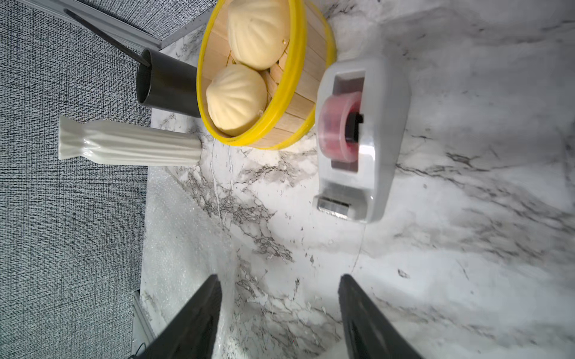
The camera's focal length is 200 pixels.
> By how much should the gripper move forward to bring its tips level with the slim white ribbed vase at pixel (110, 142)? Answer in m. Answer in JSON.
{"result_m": 0.202}
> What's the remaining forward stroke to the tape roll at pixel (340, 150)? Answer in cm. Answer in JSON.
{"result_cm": 7.0}
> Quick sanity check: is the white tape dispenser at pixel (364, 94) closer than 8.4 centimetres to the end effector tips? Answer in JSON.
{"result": false}
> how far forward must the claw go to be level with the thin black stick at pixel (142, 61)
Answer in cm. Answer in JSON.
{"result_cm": 23.6}
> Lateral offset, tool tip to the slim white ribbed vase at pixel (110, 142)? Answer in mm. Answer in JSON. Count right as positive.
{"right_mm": -236}
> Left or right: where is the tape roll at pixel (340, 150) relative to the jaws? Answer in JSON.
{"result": "right"}
